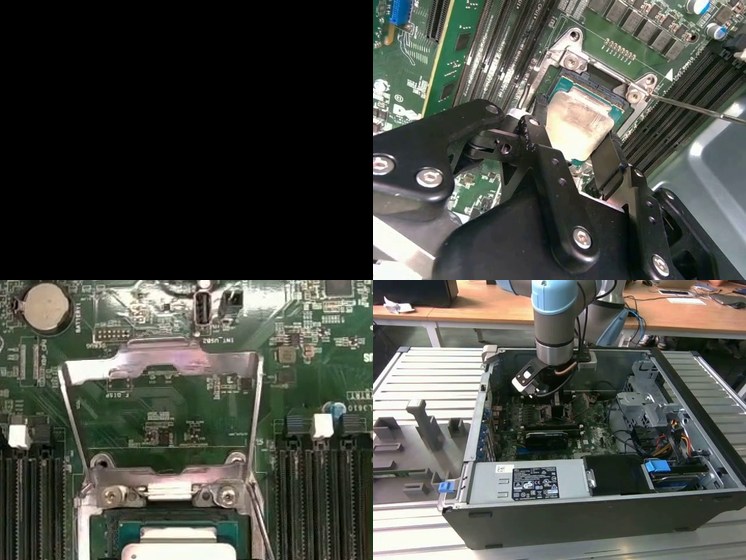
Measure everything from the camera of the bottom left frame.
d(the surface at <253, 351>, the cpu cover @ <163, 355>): 3.7cm
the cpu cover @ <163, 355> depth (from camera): 17.2cm
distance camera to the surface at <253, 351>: 17.3cm
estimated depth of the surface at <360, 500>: 16.7cm
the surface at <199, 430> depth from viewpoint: 17.1cm
